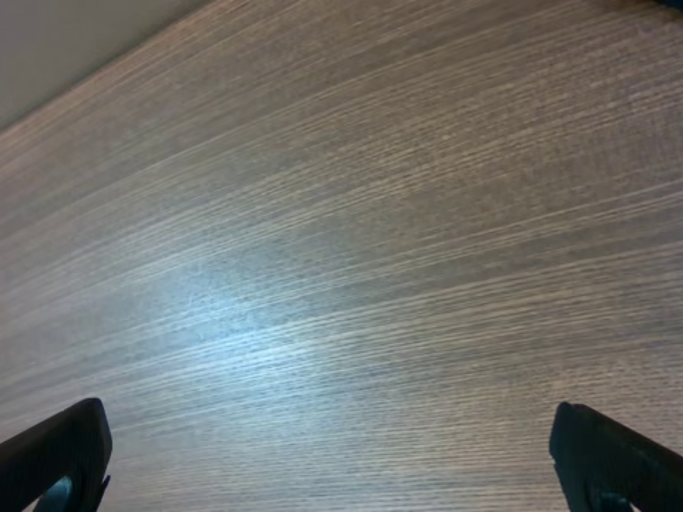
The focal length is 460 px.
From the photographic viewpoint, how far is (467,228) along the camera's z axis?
9.40 inches

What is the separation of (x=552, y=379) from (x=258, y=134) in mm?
220

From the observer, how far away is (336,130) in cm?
27.3

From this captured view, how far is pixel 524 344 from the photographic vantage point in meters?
0.224

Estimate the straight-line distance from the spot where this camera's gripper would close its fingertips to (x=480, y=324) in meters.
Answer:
0.155

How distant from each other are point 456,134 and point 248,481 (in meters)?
0.237

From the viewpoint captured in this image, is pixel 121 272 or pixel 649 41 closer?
pixel 649 41

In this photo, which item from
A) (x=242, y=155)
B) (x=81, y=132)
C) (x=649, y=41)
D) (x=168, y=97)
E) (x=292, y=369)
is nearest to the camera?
(x=649, y=41)

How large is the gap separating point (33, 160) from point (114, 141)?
97mm

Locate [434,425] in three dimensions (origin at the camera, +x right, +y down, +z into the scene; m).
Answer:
(0.048, 0.088, 0.239)

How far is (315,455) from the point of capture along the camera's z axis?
26.4cm

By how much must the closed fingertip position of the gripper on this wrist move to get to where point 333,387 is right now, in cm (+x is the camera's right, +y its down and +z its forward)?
(-0.4, 4.0, 16.8)

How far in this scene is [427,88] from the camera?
9.93 inches

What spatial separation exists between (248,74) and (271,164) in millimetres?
65

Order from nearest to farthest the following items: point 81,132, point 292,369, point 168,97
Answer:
point 292,369, point 168,97, point 81,132

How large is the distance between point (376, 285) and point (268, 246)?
2.95 inches

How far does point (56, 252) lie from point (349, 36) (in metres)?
0.283

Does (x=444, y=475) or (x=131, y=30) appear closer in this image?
(x=444, y=475)

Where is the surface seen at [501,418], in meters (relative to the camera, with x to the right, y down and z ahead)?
(0.079, 0.080, 0.226)

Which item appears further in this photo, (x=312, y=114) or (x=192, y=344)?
(x=192, y=344)

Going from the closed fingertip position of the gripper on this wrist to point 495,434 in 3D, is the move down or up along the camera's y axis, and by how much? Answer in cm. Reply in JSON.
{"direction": "down", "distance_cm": 5.3}

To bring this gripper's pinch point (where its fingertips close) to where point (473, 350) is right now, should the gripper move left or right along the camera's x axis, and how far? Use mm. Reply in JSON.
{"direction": "right", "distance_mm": 67}

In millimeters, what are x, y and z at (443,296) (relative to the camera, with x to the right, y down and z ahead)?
(53, 21, 242)

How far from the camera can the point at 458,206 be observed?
0.241m

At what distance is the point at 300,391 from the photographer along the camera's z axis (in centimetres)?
27.1

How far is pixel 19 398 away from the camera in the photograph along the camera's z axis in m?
0.375

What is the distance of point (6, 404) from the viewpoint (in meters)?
0.381
